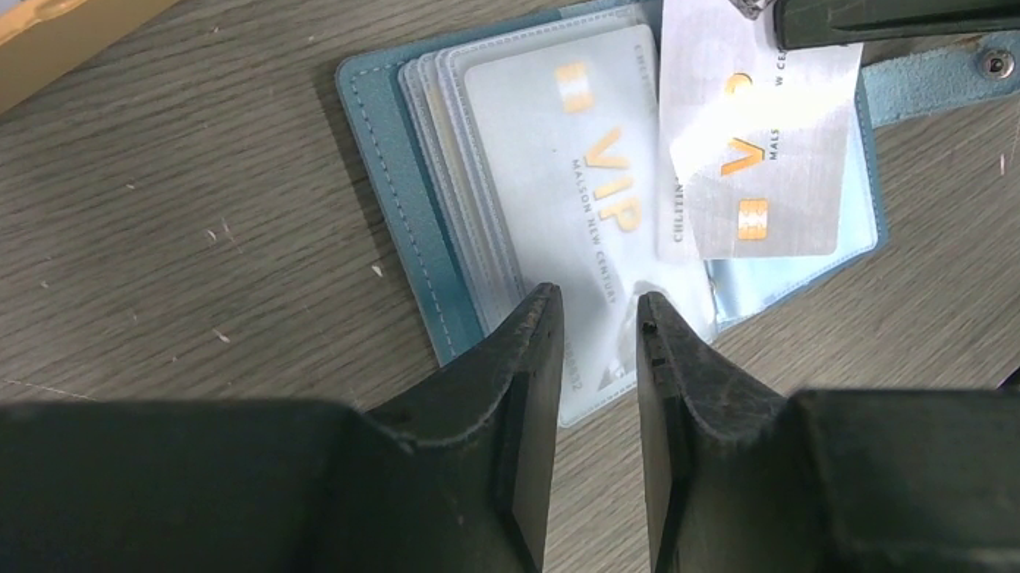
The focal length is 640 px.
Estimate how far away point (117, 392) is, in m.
0.128
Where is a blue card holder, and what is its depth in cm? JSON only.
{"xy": [919, 85], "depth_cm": 21.5}
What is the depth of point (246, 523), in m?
0.030
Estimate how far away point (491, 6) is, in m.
0.155
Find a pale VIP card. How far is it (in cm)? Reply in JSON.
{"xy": [759, 110], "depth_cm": 16.7}
